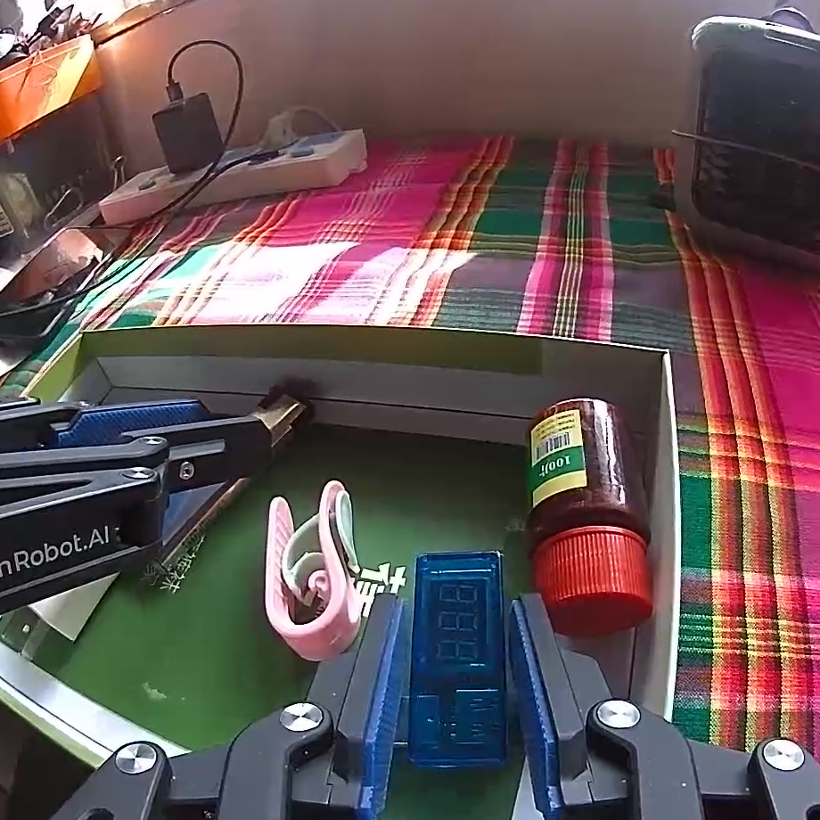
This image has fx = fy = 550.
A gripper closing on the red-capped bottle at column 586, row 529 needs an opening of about 1.2 inches.
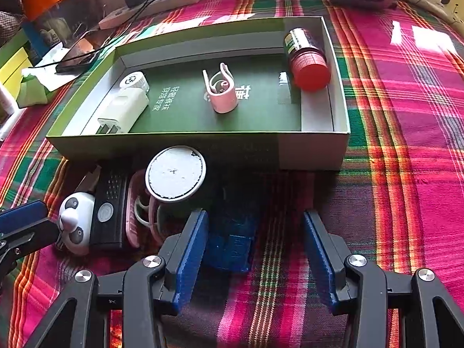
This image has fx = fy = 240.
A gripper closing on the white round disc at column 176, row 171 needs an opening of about 1.3 inches.
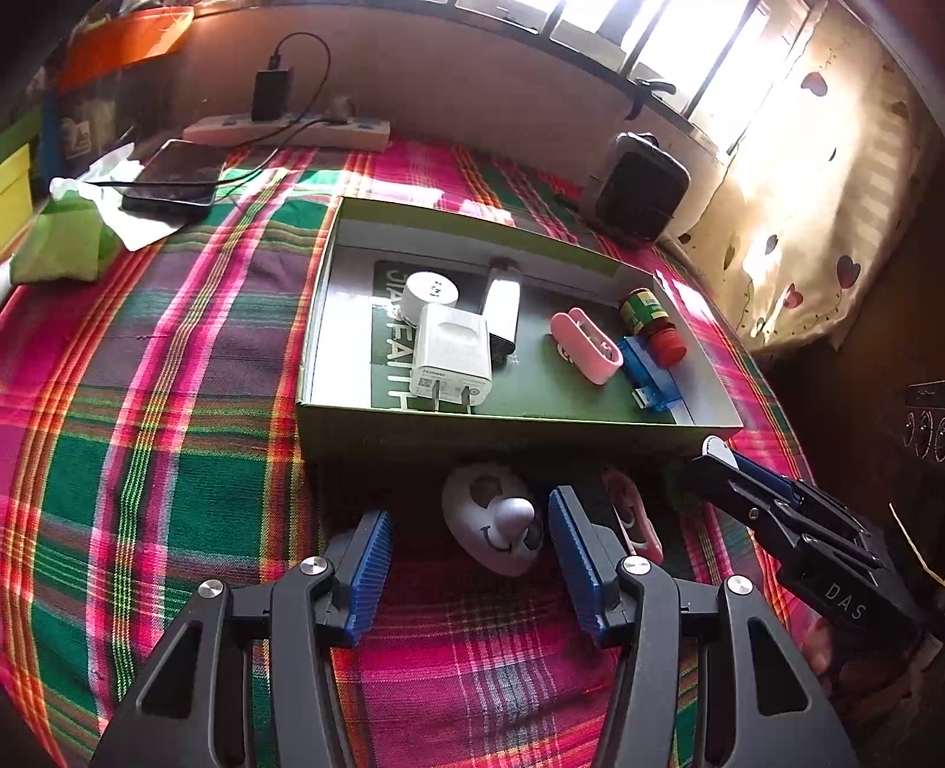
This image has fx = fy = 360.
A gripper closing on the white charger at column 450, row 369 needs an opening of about 1.3 inches.
